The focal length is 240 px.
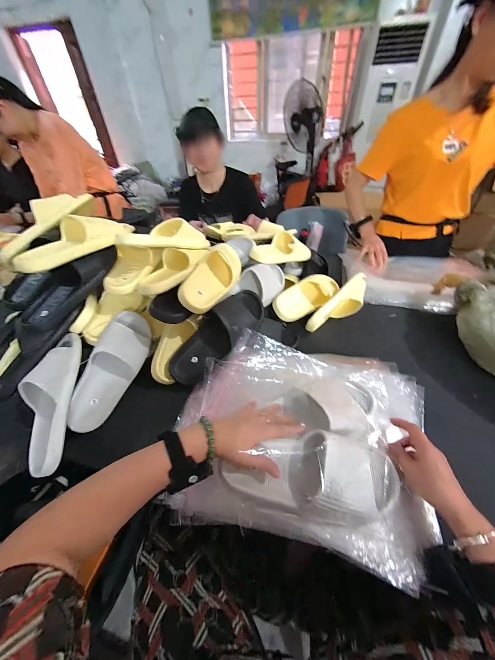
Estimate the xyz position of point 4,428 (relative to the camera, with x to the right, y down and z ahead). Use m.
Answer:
(-0.727, 0.294, 0.705)

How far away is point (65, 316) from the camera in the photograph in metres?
0.495

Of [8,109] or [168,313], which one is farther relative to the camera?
[8,109]

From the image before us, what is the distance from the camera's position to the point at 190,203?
1.186m

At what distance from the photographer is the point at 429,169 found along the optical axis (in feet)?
2.557

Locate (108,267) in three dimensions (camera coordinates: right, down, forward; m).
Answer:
(-0.320, -0.143, 0.543)

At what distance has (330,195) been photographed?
2.028 meters

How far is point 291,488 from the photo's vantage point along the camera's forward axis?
1.233 ft

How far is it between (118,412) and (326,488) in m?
0.442

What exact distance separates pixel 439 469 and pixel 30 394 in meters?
0.713

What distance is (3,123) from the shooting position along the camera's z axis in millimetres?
1038

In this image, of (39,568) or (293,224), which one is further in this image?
(293,224)

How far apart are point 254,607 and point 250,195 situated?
1471 millimetres

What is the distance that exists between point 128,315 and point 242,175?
3.041 feet

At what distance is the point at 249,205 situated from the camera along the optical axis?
3.855ft

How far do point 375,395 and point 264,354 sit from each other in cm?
24.4

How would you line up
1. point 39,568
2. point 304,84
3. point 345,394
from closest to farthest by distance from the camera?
point 39,568 < point 345,394 < point 304,84

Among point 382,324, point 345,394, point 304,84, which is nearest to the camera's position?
point 345,394

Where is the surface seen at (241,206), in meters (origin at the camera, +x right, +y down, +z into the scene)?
(-0.031, -0.619, 1.184)

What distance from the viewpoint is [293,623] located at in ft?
2.053

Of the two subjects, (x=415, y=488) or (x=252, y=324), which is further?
(x=252, y=324)

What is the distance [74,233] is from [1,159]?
1617mm

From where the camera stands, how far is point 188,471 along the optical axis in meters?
0.365
